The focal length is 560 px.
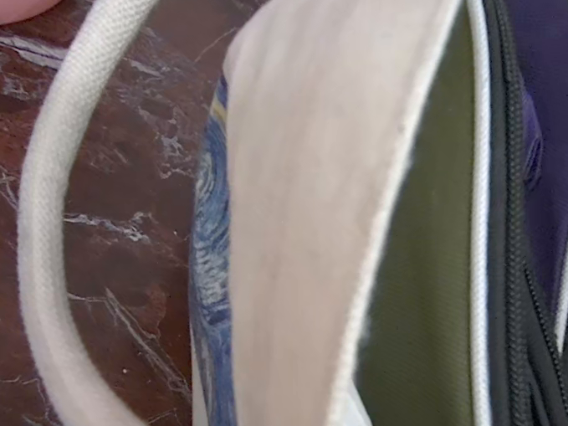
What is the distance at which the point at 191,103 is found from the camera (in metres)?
0.385

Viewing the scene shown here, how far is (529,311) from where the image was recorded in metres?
0.137

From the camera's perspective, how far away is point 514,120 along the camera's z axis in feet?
0.481

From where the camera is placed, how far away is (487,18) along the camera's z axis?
0.154 m

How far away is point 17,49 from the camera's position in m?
0.347

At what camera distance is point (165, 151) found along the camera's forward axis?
35.4 cm

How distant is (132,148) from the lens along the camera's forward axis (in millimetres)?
344

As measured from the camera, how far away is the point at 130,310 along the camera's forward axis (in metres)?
0.285

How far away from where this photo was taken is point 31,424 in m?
0.236
